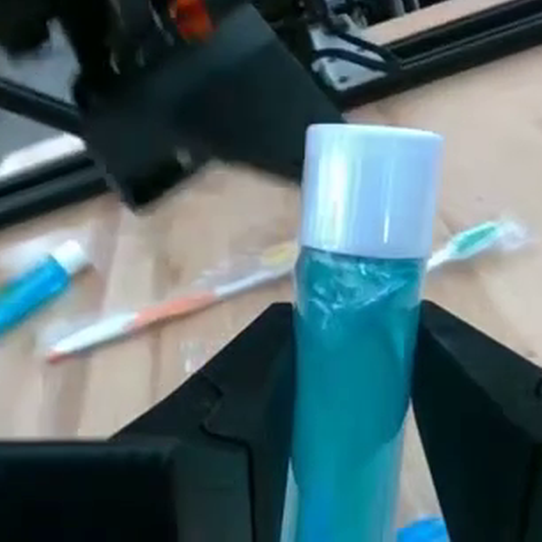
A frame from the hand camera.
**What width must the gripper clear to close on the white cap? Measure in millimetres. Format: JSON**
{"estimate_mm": 22}

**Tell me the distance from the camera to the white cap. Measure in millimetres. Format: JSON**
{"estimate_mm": 88}

